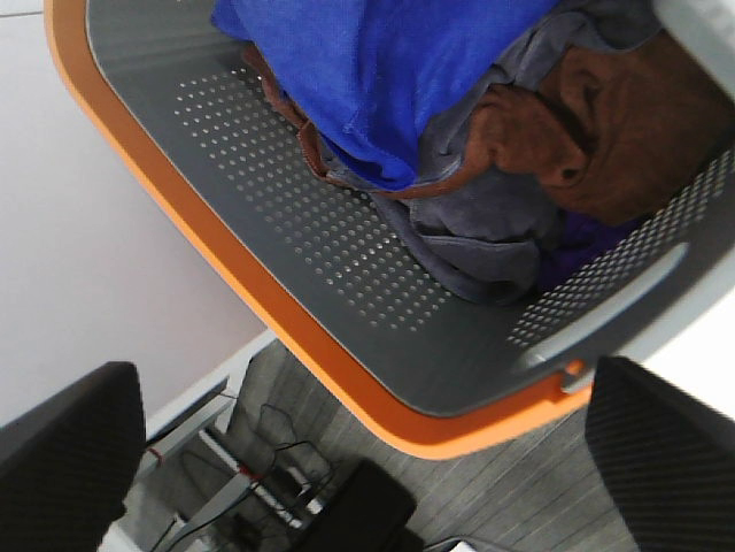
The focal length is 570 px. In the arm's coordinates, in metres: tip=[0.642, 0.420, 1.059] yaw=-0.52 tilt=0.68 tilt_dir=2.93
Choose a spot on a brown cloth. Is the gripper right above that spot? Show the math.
Brown cloth: at (597, 128)
Spot straight below the gripper: (662, 110)
Offset right in the picture: about -0.031 m
Offset up in the picture: about -0.018 m
Picture right, in the arm's axes = (cos(yaw), sin(yaw)) = (cos(-0.52), sin(-0.52)) = (0.868, -0.497)
Picture up, in the arm's axes = (-sin(yaw), cos(yaw)) = (0.497, 0.868)
Move = offset right * picture right + offset up * picture up = -0.031 * (0.868, -0.497) + (-0.018) * (0.497, 0.868) = (-0.036, 0.000) m
Target = tip + move = (0.642, 0.420) + (-0.036, 0.000) = (0.606, 0.420) m
Distance to move = sqrt((-0.036)^2 + 0.000^2) = 0.036 m
Lined up (within 0.02 m)? 0.036 >= 0.02, so no
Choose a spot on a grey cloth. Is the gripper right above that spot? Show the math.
Grey cloth: at (482, 242)
Spot straight below the gripper: (662, 110)
Offset right in the picture: about -0.079 m
Offset up in the picture: about -0.100 m
Picture right, in the arm's axes = (cos(yaw), sin(yaw)) = (cos(-0.52), sin(-0.52)) = (0.868, -0.497)
Picture up, in the arm's axes = (-sin(yaw), cos(yaw)) = (0.497, 0.868)
Move = offset right * picture right + offset up * picture up = -0.079 * (0.868, -0.497) + (-0.100) * (0.497, 0.868) = (-0.118, -0.048) m
Target = tip + move = (0.642, 0.420) + (-0.118, -0.048) = (0.524, 0.372) m
Distance to move = sqrt((-0.118)^2 + (-0.048)^2) = 0.127 m
Lined up (within 0.02 m)? 0.127 >= 0.02, so no
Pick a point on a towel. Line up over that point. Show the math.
Towel: at (391, 69)
Spot straight below the gripper: (662, 110)
Offset right in the picture: about -0.154 m
Offset up in the picture: about -0.001 m
Picture right, in the arm's axes = (cos(yaw), sin(yaw)) = (cos(-0.52), sin(-0.52)) = (0.868, -0.497)
Picture up, in the arm's axes = (-sin(yaw), cos(yaw)) = (0.497, 0.868)
Move = offset right * picture right + offset up * picture up = -0.154 * (0.868, -0.497) + (-0.001) * (0.497, 0.868) = (-0.134, 0.076) m
Target = tip + move = (0.642, 0.420) + (-0.134, 0.076) = (0.508, 0.496) m
Distance to move = sqrt((-0.134)^2 + 0.076^2) = 0.154 m
Lined up before the move (within 0.02 m)? 0.154 >= 0.02, so no
